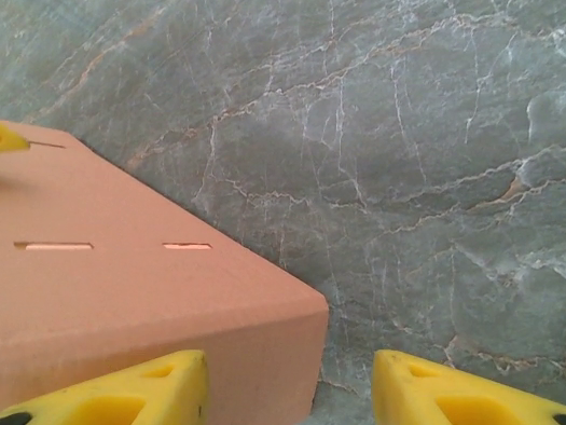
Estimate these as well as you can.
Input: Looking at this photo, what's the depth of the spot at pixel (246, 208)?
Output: Looks like 0.18 metres.
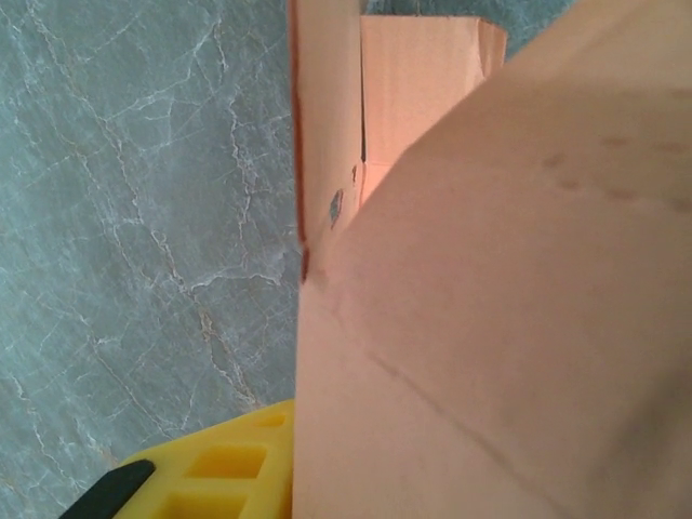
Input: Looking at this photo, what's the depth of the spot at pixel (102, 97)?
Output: Looks like 0.16 metres.
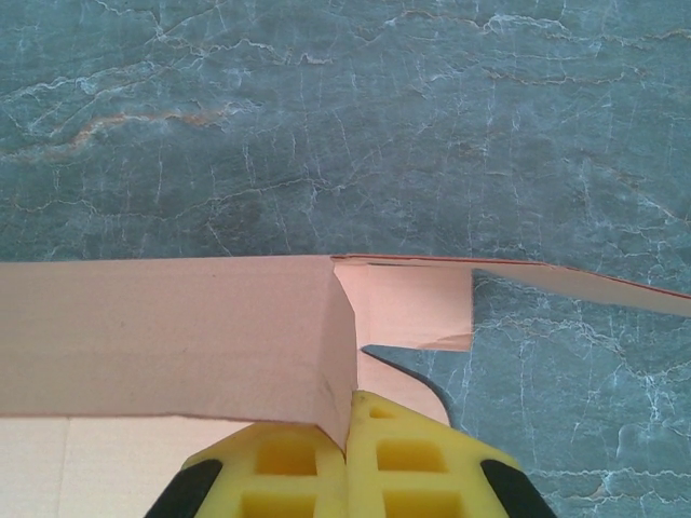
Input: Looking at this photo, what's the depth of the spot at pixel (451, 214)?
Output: Looks like 0.20 metres.
